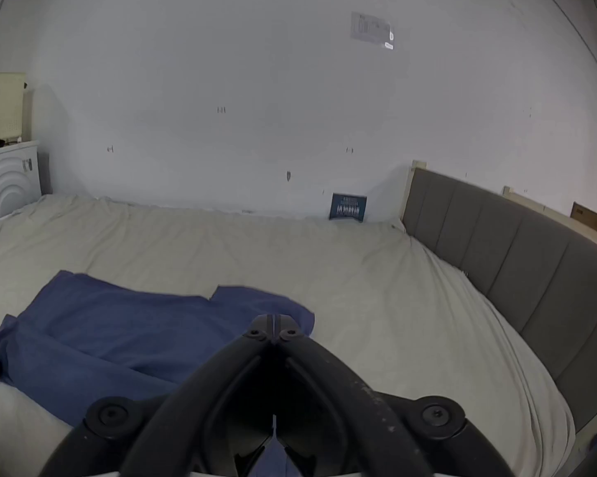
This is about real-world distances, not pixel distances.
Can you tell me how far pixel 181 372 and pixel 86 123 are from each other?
141.0cm

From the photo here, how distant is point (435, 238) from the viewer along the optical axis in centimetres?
78.3

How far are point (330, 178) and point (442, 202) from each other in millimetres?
519

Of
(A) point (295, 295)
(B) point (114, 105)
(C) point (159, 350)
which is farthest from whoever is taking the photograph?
(B) point (114, 105)

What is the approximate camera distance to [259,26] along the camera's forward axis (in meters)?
0.748

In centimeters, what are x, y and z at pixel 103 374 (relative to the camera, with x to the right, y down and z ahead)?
(-30.2, 23.0, 24.4)

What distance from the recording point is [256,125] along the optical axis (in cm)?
95.1

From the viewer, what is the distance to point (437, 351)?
1.279ft

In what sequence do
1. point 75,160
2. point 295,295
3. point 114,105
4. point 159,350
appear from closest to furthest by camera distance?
1. point 159,350
2. point 295,295
3. point 114,105
4. point 75,160

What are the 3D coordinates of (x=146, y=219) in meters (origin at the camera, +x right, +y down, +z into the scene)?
(-0.599, -0.065, 0.793)

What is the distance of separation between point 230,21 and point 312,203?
98.5 cm

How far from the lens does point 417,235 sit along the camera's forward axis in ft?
2.979

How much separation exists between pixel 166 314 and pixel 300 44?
3.722 ft

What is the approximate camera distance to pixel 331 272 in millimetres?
642

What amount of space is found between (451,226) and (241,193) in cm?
90.0

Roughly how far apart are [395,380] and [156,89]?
4.467 feet

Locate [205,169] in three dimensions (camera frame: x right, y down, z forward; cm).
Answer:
(-43.7, -32.3, 101.2)

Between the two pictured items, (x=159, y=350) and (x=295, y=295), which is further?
(x=295, y=295)

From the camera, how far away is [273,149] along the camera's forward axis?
1003 mm

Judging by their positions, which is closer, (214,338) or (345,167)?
(214,338)

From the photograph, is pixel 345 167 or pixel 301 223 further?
pixel 345 167

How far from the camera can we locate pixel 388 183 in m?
1.103

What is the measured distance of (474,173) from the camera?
110.3 cm
